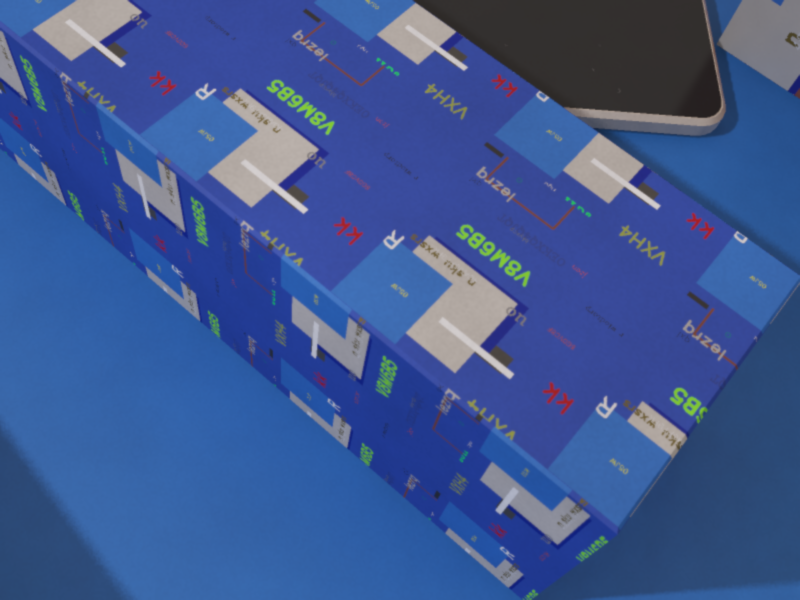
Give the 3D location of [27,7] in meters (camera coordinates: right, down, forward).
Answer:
(-0.082, -0.065, 0.208)

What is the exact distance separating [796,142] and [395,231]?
0.181 m

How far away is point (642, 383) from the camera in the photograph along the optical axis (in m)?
0.183

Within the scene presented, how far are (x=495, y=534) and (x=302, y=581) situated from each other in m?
0.050

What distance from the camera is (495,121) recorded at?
208 millimetres

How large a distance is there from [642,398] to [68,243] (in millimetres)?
166

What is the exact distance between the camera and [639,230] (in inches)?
7.84

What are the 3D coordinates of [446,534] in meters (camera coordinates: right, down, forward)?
(0.012, 0.059, 0.238)

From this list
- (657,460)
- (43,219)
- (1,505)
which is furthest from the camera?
(43,219)

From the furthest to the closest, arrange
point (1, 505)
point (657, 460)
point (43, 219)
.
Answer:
1. point (43, 219)
2. point (1, 505)
3. point (657, 460)

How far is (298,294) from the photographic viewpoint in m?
0.194

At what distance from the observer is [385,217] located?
193 mm

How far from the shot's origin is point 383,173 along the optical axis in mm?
198

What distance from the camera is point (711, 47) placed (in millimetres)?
315

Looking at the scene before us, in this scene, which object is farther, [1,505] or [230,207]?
[1,505]

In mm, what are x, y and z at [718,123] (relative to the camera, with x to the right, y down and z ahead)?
(103, -57, 305)

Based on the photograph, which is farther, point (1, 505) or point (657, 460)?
point (1, 505)

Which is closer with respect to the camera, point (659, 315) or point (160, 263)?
point (659, 315)

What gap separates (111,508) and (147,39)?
0.112m

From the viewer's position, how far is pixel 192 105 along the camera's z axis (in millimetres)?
201

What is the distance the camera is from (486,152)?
20.4cm

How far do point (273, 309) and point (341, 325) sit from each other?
2.7cm

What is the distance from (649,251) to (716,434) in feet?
0.281
